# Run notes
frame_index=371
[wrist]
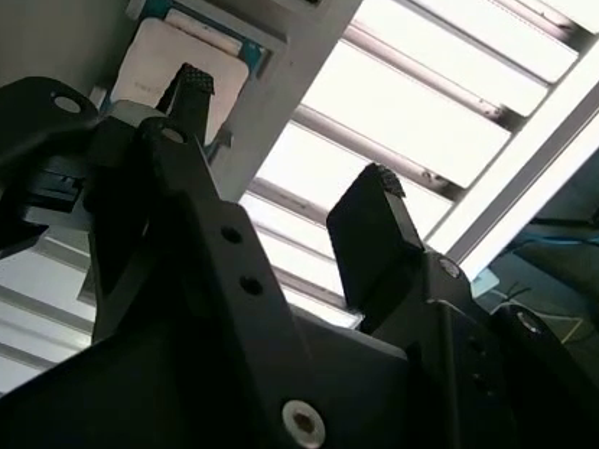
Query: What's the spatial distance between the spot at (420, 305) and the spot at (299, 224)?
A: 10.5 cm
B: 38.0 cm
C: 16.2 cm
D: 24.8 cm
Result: C: 16.2 cm
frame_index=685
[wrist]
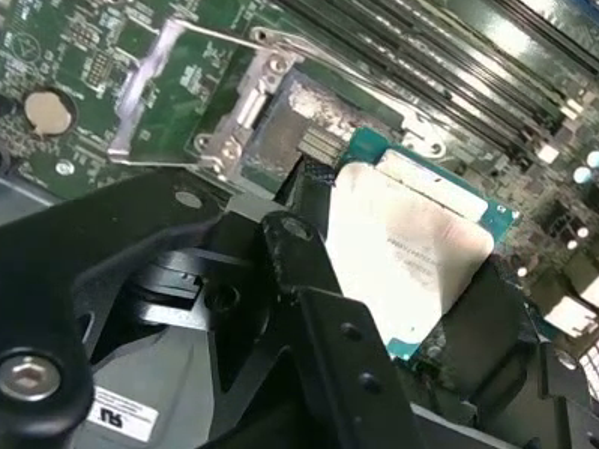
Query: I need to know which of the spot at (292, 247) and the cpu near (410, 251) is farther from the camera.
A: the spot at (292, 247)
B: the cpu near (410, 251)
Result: B: the cpu near (410, 251)
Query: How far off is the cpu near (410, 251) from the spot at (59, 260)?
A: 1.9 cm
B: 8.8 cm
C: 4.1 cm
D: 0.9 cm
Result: B: 8.8 cm
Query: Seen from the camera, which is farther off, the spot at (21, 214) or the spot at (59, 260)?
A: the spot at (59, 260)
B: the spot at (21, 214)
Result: B: the spot at (21, 214)
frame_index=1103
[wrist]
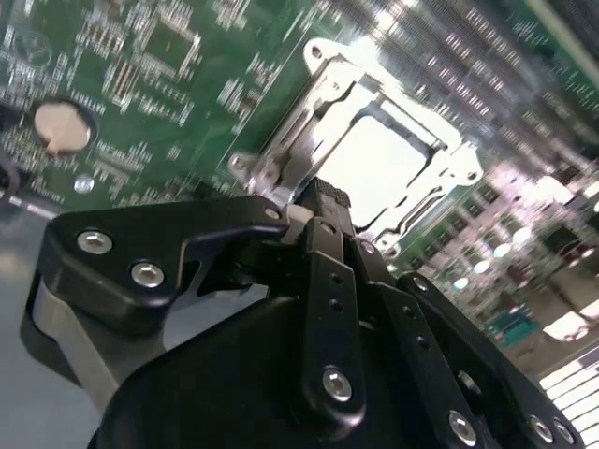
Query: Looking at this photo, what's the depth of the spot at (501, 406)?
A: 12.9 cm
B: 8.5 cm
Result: B: 8.5 cm
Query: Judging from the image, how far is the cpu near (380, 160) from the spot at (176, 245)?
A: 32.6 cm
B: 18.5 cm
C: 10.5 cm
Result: C: 10.5 cm
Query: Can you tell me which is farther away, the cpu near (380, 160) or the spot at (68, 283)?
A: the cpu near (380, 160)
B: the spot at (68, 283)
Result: A: the cpu near (380, 160)
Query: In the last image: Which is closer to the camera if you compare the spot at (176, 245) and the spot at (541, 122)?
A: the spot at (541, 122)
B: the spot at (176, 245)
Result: B: the spot at (176, 245)
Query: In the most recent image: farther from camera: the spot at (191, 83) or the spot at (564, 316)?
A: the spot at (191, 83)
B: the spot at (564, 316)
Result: B: the spot at (564, 316)
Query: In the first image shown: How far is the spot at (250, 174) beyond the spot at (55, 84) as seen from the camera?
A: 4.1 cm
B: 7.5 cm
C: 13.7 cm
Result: C: 13.7 cm
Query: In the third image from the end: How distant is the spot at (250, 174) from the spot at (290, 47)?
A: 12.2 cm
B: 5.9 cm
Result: B: 5.9 cm
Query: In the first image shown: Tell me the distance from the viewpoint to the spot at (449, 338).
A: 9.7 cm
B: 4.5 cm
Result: A: 9.7 cm
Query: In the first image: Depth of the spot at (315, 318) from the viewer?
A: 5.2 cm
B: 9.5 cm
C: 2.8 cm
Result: B: 9.5 cm
